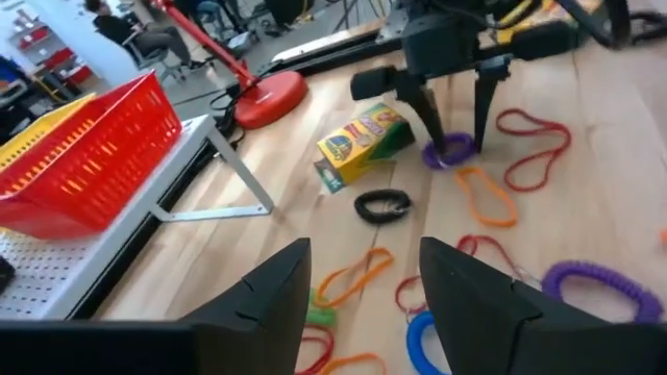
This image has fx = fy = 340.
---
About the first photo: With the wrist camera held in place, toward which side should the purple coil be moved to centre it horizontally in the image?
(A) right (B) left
B
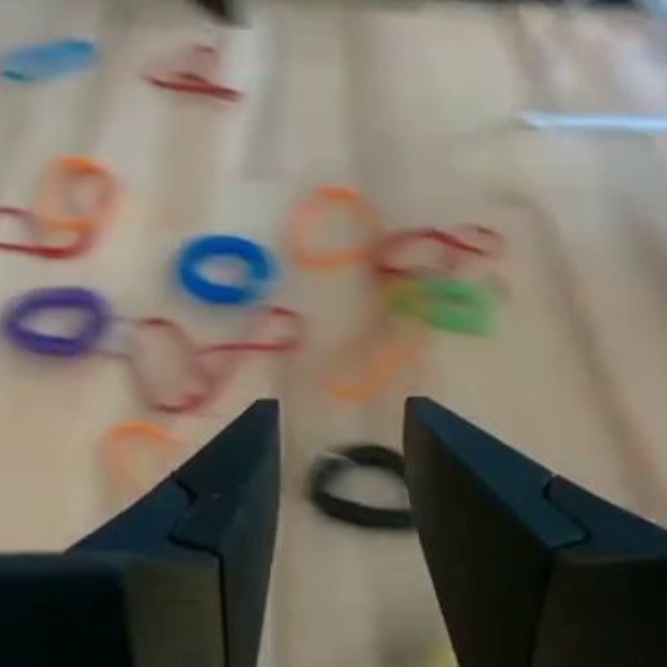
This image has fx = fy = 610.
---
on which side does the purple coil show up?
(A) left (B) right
A
